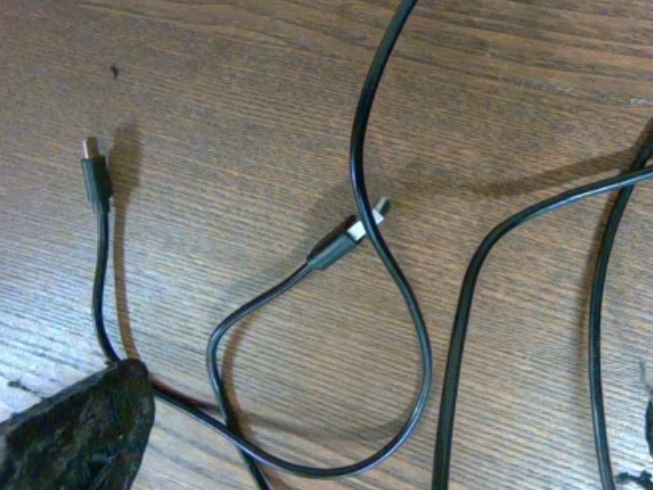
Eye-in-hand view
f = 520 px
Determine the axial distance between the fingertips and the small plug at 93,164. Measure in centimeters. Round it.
Approximately 10 centimeters
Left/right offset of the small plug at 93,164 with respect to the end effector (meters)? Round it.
Left: 0.11 meters
